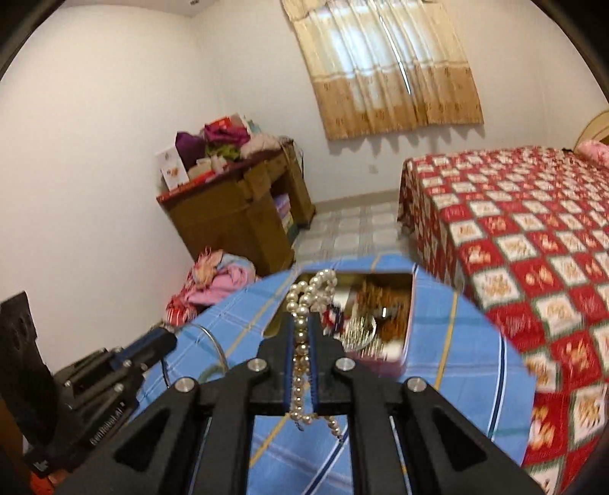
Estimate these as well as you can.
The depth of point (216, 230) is 1.309 m.
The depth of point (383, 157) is 1.884 m.
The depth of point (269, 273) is 1.411 m.
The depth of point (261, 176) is 1.271 m.
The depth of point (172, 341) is 0.160 m.
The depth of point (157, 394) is 0.302 m.
